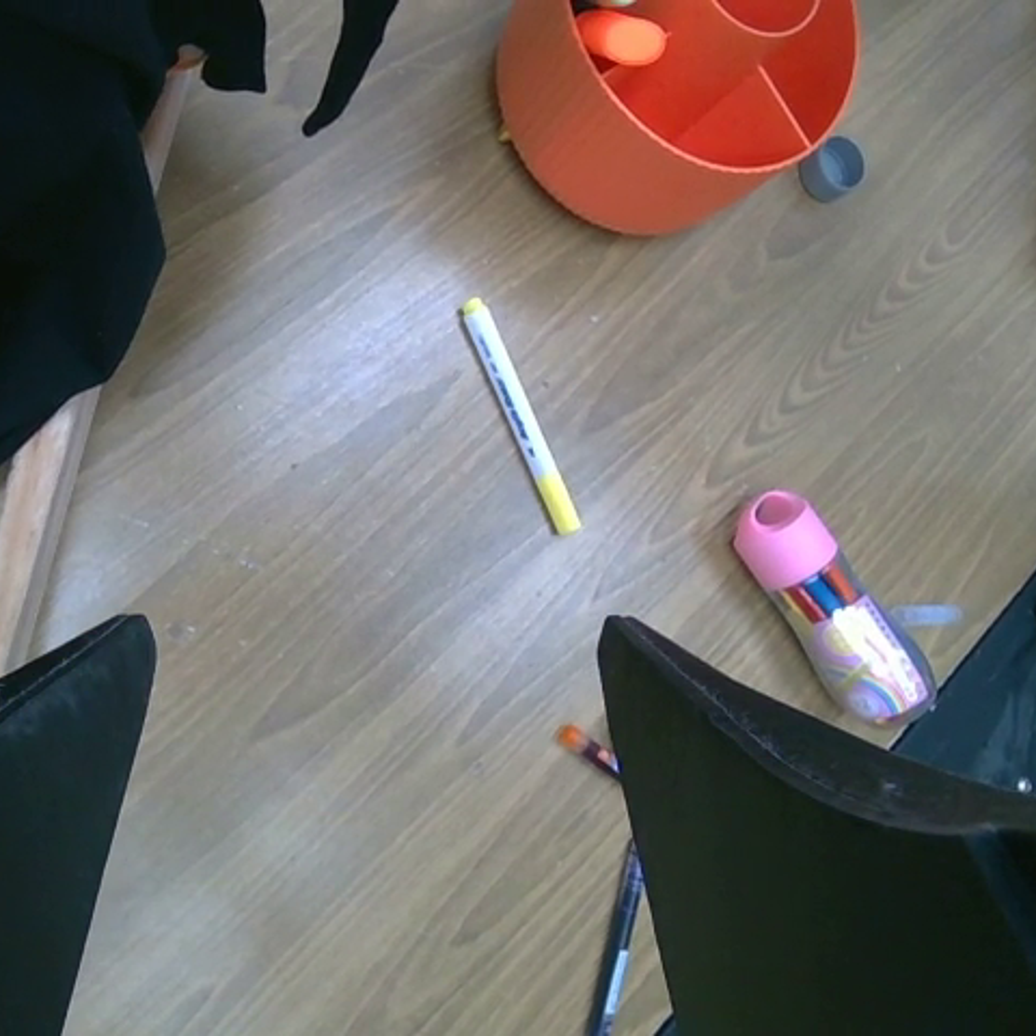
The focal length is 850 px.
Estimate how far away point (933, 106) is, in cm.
51.7
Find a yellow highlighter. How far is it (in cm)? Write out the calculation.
Pixel: (482, 329)
Edge pixels: (469, 300), (570, 532)
Span in the image = sqrt((570 - 469)**2 + (532 - 300)**2) = 253 px
Physical span ~ 12.2 cm
Depth = focal length * physical span / span in the image = 850 * 12.2 / 253 = 41.0 cm
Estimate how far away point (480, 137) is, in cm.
42.4
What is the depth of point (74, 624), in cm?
35.2
